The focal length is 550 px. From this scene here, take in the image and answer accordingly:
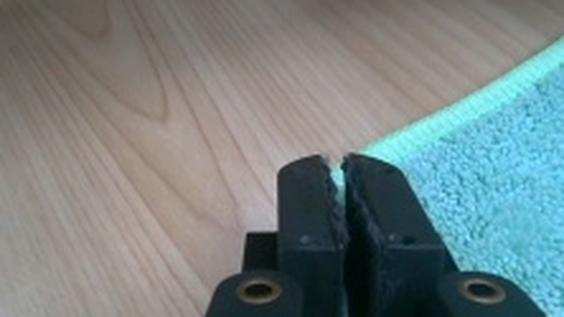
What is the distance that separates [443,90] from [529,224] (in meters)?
0.044

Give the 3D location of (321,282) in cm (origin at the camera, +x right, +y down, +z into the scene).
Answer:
(0.5, 1.7, 7.6)

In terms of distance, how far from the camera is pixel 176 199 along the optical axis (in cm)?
13.3

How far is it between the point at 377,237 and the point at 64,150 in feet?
0.316

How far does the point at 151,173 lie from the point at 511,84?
100 millimetres

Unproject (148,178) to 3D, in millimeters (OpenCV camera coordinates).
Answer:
(-33, 5, 137)

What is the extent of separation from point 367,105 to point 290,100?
2.1 centimetres

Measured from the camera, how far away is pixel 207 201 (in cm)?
13.3

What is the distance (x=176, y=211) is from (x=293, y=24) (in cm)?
7.1

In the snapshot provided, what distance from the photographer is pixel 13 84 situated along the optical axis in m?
0.157

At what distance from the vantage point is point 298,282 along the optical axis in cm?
7.6

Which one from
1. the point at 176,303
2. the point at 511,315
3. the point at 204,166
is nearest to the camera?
the point at 511,315

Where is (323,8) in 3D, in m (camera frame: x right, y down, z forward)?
(0.013, -0.046, 0.172)

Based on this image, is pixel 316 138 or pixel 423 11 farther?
pixel 423 11

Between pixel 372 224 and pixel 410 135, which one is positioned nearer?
pixel 372 224

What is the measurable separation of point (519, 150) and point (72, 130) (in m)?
0.116

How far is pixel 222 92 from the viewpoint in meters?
0.153

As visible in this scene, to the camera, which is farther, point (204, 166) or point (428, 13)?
point (428, 13)

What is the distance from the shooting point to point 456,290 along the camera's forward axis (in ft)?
0.232

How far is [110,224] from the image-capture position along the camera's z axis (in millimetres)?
130

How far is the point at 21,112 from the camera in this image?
151 mm

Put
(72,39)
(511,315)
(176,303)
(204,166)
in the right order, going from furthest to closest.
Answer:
(72,39) > (204,166) > (176,303) > (511,315)

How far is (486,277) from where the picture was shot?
2.90 inches
